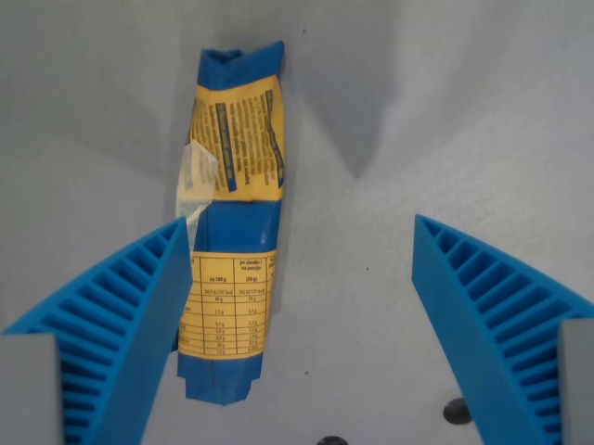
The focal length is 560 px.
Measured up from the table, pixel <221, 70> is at 3.5 cm.
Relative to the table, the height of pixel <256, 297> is 2.8 cm.
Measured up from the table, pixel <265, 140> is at 2.6 cm.
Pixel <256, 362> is 2.8 cm above the table.
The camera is 22.9 cm above the table.
